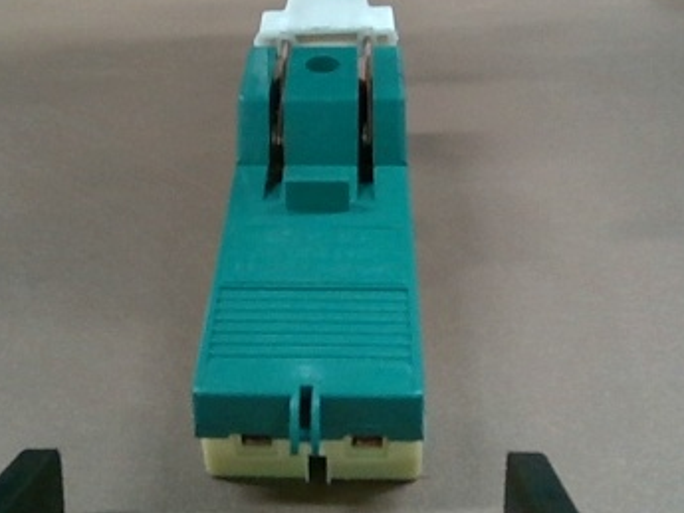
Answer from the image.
In this photo, of the point at x=108, y=452 and the point at x=108, y=212, the one closer to the camera is the point at x=108, y=452.
The camera is separated from the point at x=502, y=450 by 16.8 cm.
As the crow flies, the point at x=84, y=177 to the point at x=108, y=452 is 10.5 cm.
The point at x=16, y=2 is at a depth of 33.8 cm.
The range from the camera to the point at x=66, y=266 is 21.2 cm.
